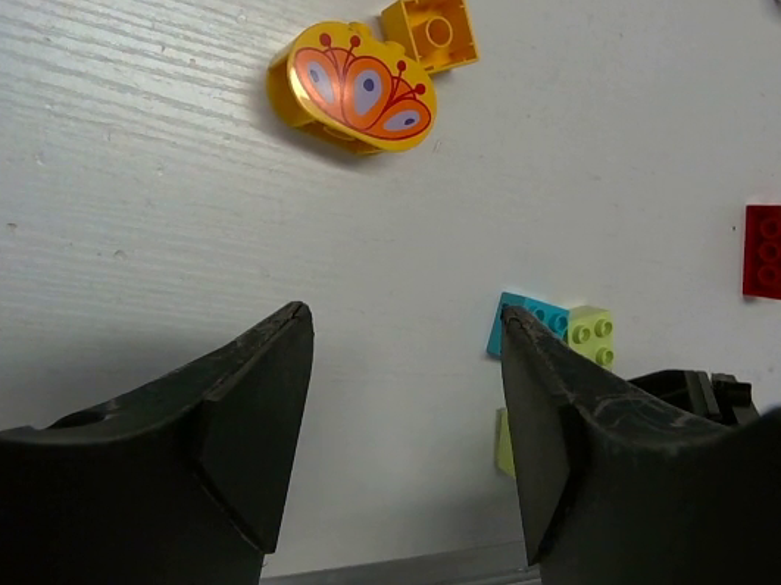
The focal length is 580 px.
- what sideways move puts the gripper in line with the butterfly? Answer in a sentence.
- To line the gripper up with the butterfly, it needs to move 24 mm to the left.
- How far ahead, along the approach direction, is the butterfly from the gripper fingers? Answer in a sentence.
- The remaining forward travel before the fingers are even with the butterfly is 104 mm.
